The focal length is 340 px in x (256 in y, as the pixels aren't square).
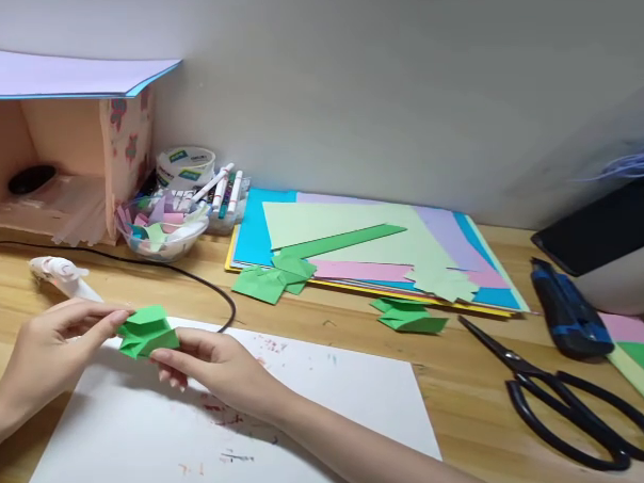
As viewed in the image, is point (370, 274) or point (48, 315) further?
point (370, 274)

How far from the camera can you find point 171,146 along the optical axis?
0.480 meters

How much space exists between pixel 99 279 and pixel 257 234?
0.736 ft

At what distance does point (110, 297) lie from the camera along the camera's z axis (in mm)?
327

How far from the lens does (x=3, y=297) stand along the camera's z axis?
10.66 inches

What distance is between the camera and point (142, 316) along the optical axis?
0.832ft

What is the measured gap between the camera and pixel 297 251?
0.463 m

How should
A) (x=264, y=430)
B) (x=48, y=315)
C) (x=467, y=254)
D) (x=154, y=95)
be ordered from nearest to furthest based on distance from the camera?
1. (x=48, y=315)
2. (x=264, y=430)
3. (x=154, y=95)
4. (x=467, y=254)

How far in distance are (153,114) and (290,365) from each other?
0.438 meters

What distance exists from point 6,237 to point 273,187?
0.414 meters

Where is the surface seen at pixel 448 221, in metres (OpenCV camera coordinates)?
(0.153, -0.036, 0.612)

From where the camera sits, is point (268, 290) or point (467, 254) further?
point (467, 254)

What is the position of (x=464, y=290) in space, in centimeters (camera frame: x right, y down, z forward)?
(13.8, 7.2, 49.3)

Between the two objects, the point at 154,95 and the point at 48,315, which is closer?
the point at 48,315

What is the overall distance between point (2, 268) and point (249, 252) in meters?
0.316

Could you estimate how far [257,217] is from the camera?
50.6 cm

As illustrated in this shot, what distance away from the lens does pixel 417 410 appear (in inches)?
14.47

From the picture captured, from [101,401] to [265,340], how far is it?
0.577 ft

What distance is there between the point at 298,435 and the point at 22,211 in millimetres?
475

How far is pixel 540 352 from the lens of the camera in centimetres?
47.8

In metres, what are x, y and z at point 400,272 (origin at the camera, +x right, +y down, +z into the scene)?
(0.081, 0.049, 0.486)

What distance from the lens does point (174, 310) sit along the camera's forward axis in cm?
34.5

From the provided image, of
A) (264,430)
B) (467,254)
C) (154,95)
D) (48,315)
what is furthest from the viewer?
(467,254)
